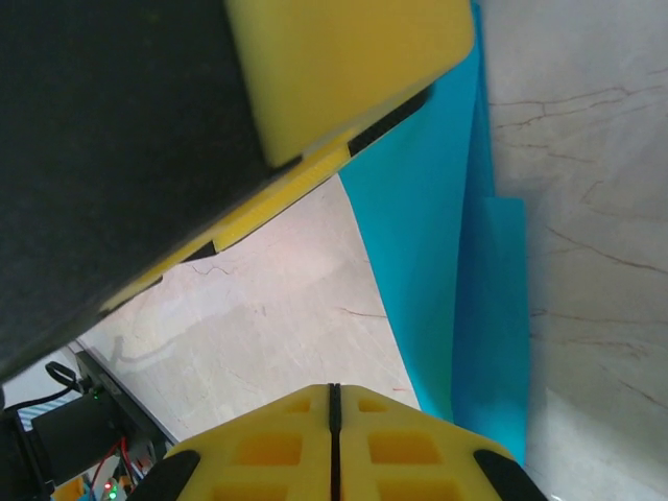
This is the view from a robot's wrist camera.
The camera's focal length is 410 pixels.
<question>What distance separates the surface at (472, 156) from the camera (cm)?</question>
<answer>9</answer>
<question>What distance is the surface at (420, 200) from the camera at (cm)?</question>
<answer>10</answer>
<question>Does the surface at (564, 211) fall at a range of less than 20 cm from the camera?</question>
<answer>Yes</answer>
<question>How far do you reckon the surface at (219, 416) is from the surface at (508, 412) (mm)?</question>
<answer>177</answer>
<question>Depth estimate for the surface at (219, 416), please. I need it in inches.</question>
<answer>9</answer>
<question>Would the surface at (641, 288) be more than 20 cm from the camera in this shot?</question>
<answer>No</answer>
